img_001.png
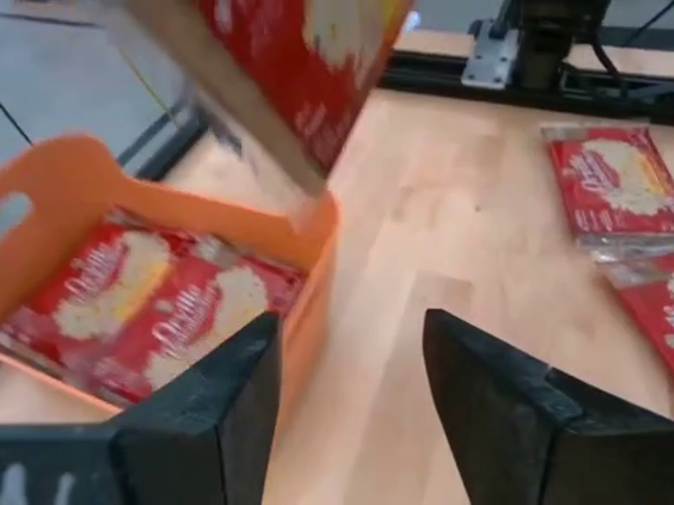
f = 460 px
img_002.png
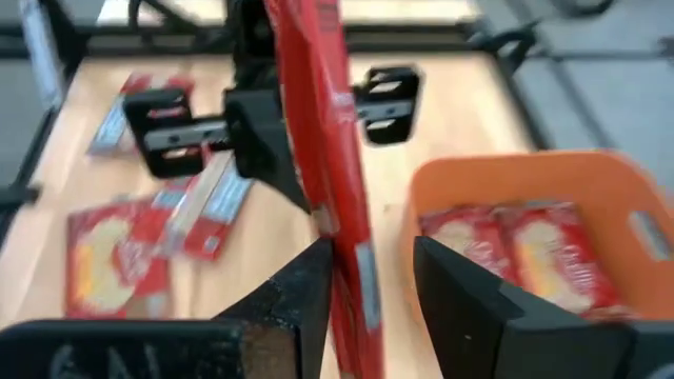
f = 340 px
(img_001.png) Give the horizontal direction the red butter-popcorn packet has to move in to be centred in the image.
left
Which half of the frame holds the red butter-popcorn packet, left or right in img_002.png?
left
